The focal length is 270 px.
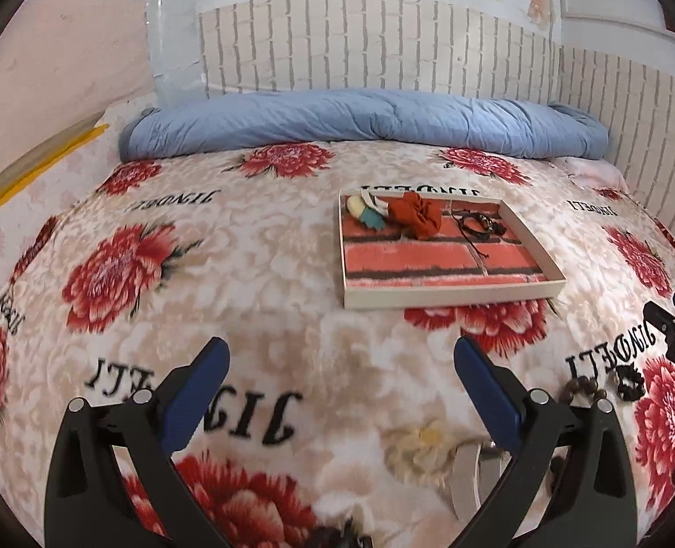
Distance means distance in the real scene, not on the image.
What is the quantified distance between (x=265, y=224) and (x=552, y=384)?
47.7cm

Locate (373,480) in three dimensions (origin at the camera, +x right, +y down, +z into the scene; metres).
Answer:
(0.029, 0.171, 0.177)

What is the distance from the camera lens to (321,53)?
89.8 centimetres

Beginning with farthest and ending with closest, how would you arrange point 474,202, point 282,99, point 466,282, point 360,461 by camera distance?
point 282,99, point 474,202, point 466,282, point 360,461

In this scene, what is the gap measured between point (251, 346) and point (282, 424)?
0.094 meters

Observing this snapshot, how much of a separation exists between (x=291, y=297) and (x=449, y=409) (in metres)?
0.218

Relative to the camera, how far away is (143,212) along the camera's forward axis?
50.4 centimetres

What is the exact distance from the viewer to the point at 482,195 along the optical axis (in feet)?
1.801

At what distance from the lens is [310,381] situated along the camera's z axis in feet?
0.820

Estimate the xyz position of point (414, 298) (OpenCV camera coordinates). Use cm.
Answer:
(8.8, 2.8, 30.2)

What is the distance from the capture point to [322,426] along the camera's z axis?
0.217m

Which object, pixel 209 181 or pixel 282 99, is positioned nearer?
pixel 209 181

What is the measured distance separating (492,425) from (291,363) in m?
0.220

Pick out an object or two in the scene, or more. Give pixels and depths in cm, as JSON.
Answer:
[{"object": "rolled blue quilt", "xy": [363, 120], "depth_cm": 74.6}]

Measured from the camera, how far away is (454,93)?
1009mm

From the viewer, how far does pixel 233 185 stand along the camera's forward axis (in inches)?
22.47

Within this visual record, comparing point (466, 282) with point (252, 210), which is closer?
point (466, 282)

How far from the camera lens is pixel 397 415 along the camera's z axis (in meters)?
0.224
